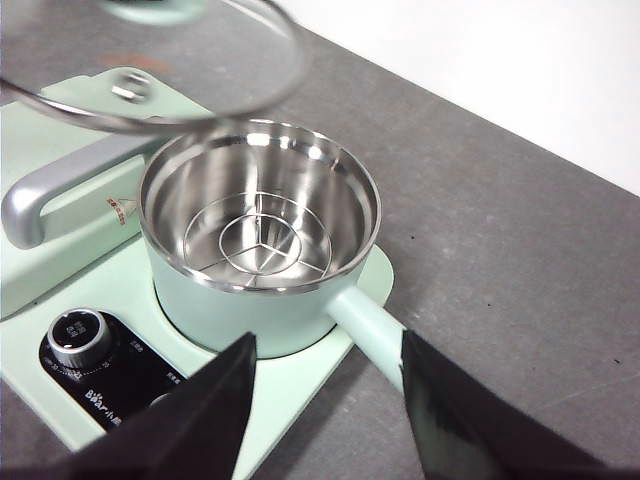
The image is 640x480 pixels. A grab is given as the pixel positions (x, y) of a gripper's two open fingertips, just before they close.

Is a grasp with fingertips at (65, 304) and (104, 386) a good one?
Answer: Yes

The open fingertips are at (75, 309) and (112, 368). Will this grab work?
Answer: Yes

